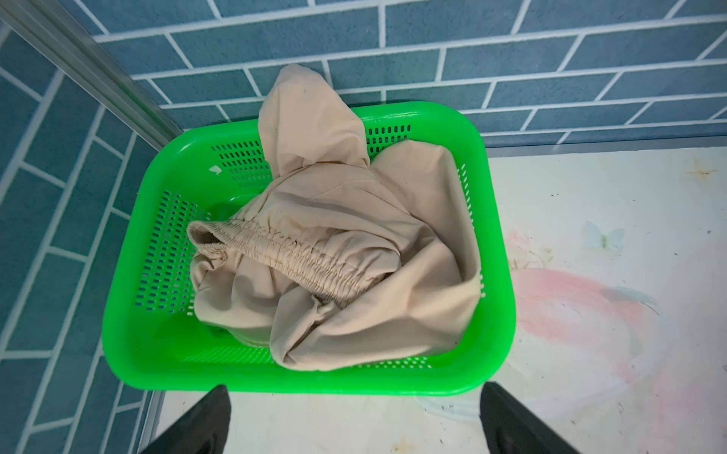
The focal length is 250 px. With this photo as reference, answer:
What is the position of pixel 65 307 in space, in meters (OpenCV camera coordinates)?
(-0.301, 0.058, 0.265)

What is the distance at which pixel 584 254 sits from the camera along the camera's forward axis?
311mm

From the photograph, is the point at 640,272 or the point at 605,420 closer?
the point at 605,420

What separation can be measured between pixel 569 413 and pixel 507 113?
1.070ft

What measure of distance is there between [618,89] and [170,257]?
0.543 metres

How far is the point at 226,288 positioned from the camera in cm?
30.3

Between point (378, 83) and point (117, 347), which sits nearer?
point (117, 347)

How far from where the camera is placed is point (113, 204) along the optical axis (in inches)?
12.15

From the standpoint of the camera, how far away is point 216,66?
11.01 inches

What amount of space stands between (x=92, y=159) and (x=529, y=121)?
0.530m

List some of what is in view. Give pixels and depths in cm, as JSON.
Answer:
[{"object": "green basket", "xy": [157, 354], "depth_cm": 26.0}]

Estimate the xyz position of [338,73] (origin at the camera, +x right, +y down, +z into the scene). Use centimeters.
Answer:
(-1.8, -17.8, 28.2)

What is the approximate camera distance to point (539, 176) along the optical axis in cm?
34.8

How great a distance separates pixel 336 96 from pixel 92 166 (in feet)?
0.930

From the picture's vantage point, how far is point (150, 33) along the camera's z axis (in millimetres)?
250

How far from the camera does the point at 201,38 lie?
25.2 centimetres

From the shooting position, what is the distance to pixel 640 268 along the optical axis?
300 mm

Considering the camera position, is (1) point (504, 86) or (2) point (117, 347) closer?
(2) point (117, 347)
